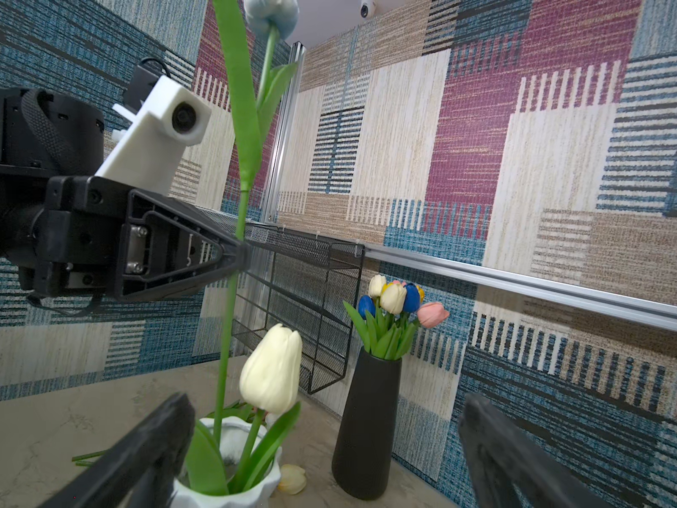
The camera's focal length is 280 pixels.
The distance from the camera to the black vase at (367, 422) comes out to 47.4 cm.
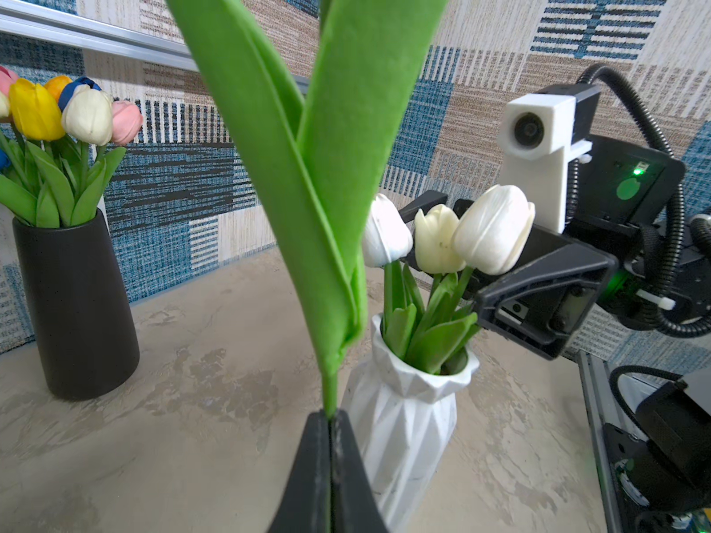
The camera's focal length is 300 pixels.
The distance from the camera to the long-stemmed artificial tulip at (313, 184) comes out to 6.1 cm.
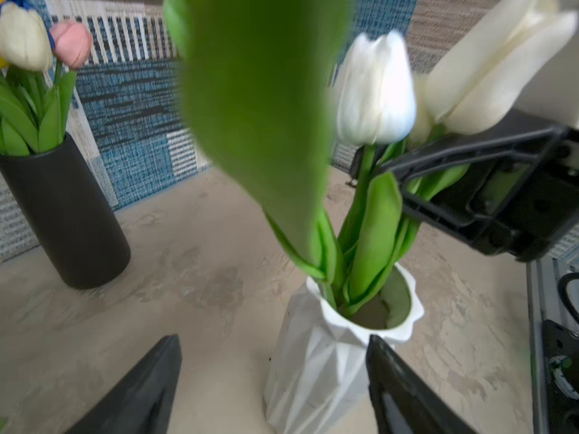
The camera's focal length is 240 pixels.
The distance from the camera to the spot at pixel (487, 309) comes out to 46.5 cm.
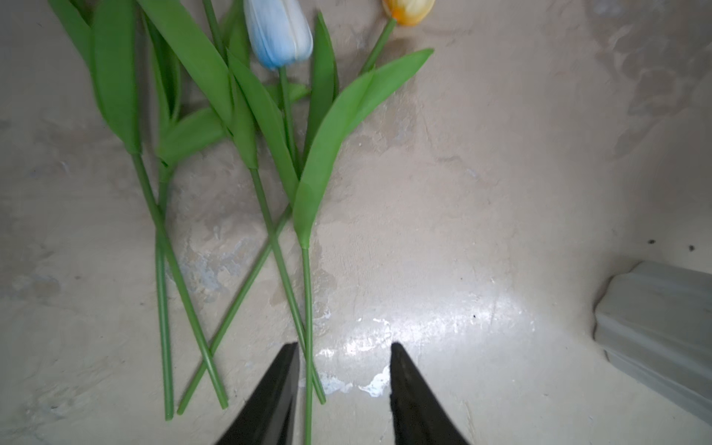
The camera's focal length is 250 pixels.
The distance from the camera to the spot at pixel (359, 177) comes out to 17.5 cm.
